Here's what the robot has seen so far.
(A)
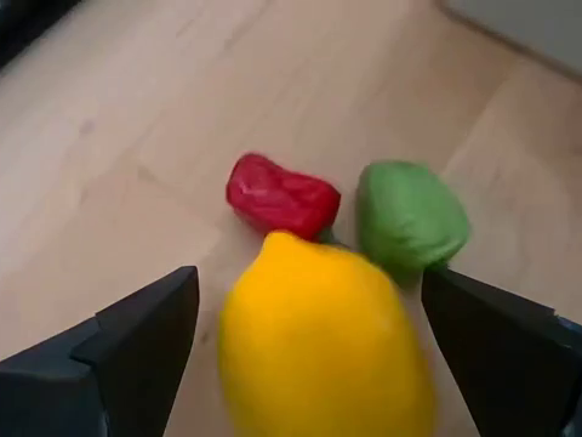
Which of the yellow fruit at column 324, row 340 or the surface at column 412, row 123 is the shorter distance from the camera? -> The yellow fruit at column 324, row 340
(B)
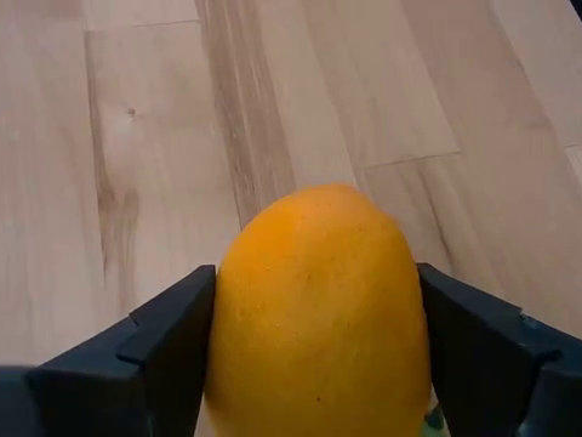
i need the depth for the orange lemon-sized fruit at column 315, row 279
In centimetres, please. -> About 8.0 centimetres
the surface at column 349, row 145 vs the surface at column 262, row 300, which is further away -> The surface at column 349, row 145
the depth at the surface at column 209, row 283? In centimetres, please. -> About 9.3 centimetres
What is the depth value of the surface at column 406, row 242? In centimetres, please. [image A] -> About 10.8 centimetres
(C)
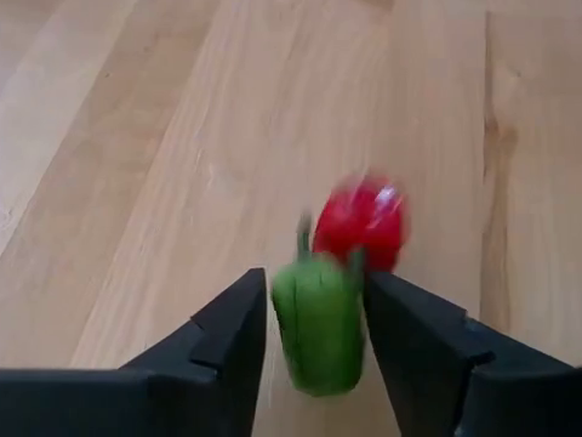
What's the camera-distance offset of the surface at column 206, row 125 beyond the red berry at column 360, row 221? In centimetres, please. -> About 6.5 centimetres
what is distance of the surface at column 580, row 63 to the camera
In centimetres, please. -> About 18.9 centimetres
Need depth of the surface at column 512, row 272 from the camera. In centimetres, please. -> About 14.5 centimetres
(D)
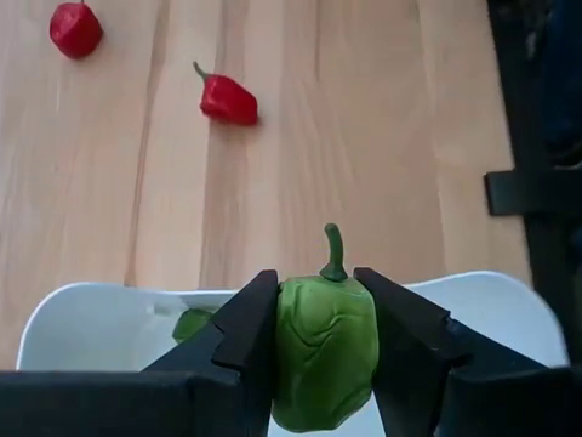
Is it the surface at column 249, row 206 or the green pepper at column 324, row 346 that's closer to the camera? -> The green pepper at column 324, row 346
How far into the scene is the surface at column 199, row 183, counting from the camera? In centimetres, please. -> About 24.9 centimetres
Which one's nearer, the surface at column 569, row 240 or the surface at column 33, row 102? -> The surface at column 569, row 240
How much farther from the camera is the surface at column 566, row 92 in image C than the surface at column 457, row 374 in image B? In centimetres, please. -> 9.9 centimetres
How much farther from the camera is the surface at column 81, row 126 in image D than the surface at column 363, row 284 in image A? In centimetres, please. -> 18.8 centimetres
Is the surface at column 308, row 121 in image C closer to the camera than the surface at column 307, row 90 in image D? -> Yes
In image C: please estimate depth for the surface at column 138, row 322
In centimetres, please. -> About 14.0 centimetres
